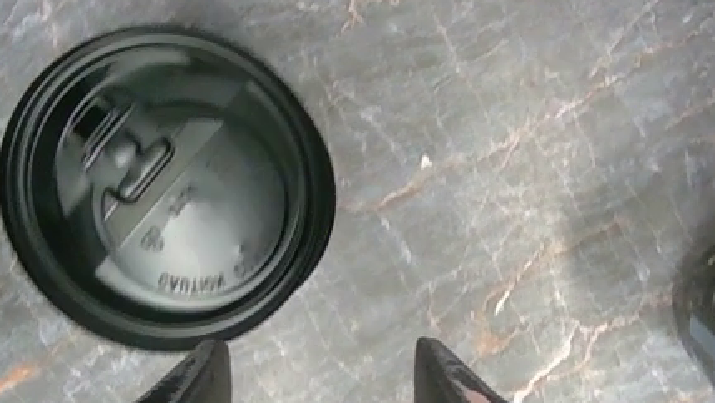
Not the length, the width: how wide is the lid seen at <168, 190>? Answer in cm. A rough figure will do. 9cm
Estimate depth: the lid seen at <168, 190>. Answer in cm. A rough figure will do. 21cm
